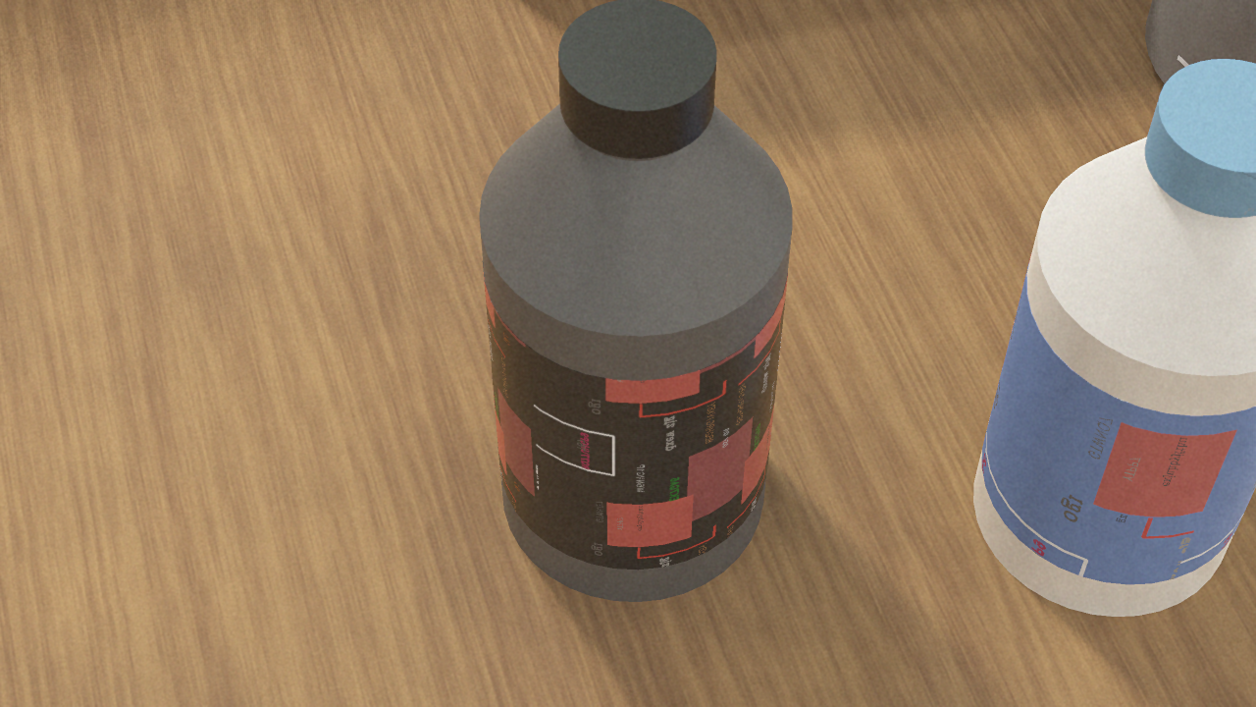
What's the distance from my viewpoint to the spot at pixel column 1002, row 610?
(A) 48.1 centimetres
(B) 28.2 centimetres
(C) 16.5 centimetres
A

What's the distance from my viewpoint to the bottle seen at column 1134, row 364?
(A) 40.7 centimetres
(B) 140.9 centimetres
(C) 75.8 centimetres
A

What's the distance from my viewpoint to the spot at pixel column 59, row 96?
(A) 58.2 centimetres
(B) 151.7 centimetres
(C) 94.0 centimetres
A

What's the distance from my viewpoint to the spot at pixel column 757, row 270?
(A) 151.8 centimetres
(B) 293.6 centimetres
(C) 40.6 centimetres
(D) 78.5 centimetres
C

